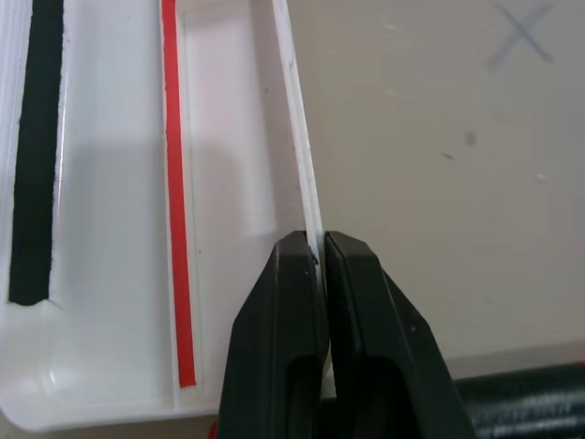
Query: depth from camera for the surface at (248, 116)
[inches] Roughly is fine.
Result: 5 in
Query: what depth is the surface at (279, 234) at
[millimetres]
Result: 111 mm
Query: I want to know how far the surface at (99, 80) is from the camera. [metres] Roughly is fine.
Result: 0.13 m
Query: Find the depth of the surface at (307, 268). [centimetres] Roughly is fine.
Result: 7 cm
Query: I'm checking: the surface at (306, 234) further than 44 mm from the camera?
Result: yes
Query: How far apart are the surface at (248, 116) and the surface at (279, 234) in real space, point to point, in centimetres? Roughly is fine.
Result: 4 cm
